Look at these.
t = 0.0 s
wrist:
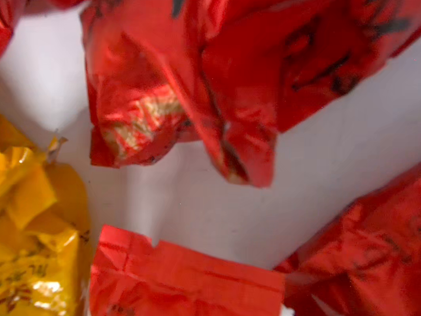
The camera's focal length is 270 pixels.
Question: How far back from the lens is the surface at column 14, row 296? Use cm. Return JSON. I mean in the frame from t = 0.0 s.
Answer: {"value_cm": 7.3}

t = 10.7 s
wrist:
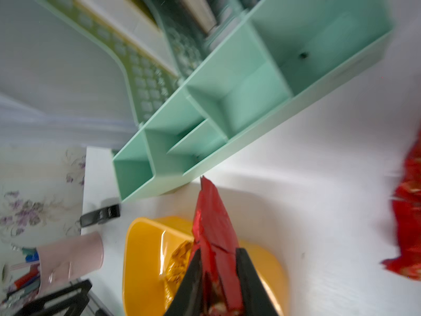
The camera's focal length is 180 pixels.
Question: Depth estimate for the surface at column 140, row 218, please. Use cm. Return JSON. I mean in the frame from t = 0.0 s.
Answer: {"value_cm": 10.9}

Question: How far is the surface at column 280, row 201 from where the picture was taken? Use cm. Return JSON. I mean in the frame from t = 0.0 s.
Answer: {"value_cm": 10.8}

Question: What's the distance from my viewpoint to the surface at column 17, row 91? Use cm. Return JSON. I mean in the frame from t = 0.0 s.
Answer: {"value_cm": 10.4}

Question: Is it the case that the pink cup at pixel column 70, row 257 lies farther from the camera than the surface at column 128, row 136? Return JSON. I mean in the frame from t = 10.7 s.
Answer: {"value": true}

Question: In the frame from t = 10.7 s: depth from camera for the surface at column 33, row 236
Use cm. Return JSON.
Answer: {"value_cm": 51.7}

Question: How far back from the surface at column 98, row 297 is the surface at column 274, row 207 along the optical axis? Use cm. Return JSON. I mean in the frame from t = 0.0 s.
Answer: {"value_cm": 4.5}

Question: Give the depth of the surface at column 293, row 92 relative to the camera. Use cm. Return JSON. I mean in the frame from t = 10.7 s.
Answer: {"value_cm": 19.8}

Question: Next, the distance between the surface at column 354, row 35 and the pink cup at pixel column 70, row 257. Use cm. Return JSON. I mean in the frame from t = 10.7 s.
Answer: {"value_cm": 61.1}

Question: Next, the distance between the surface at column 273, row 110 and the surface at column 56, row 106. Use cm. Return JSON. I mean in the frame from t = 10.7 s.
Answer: {"value_cm": 25.9}

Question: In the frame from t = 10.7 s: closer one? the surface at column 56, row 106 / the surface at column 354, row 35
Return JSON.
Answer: {"value": "surface at column 354, row 35"}

